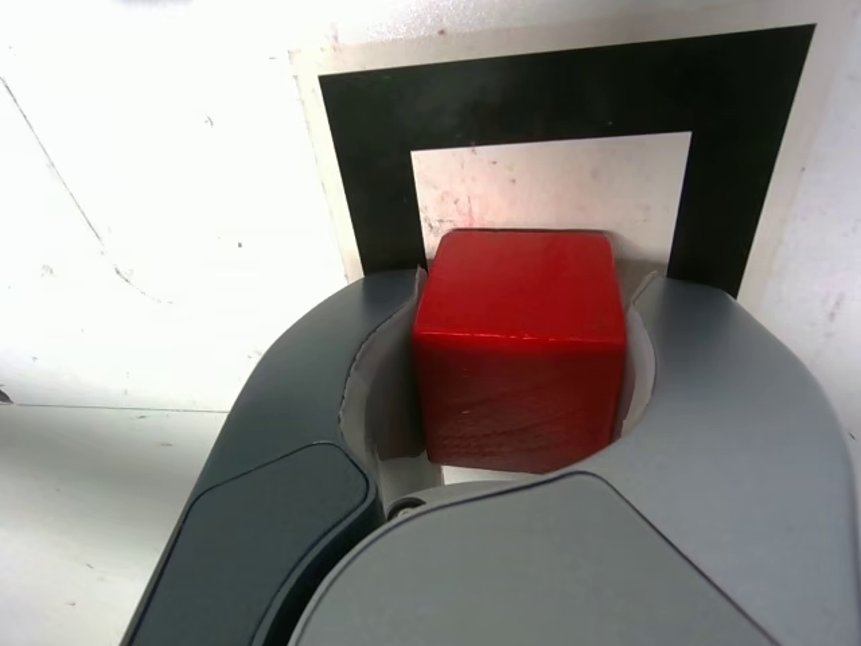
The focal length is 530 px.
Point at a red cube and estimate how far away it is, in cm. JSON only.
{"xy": [518, 330], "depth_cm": 9.7}
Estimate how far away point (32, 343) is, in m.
0.186
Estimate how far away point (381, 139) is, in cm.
12.2
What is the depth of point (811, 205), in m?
0.117
